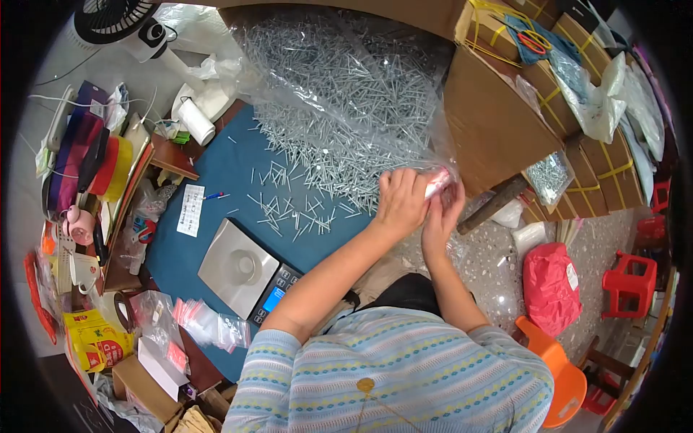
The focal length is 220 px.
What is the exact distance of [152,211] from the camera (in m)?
0.428

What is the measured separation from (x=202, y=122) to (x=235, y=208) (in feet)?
0.840

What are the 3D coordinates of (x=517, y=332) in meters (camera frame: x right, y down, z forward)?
(0.846, 0.582, 0.733)

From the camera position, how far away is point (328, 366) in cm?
20.8

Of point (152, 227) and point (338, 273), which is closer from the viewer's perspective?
point (338, 273)

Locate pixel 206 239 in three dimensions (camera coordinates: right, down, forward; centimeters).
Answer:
(-34.0, 5.9, 45.9)

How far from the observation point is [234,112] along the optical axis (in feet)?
1.576

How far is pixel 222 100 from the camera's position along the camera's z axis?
0.458 m

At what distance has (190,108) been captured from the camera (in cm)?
43.0

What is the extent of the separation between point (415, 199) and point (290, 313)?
246mm

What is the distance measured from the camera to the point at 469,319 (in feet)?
1.110

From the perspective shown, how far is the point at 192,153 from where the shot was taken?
485mm

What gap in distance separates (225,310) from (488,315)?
3.442 ft

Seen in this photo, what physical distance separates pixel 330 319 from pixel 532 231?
102.1cm

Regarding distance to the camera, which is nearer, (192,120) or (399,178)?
(399,178)

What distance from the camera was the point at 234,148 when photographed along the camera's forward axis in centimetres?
46.6

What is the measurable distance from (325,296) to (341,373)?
4.76 inches

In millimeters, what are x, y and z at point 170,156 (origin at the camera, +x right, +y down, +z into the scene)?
(-460, -153, 428)

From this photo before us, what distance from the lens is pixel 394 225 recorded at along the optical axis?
13.31 inches

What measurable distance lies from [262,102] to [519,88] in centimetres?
65.4
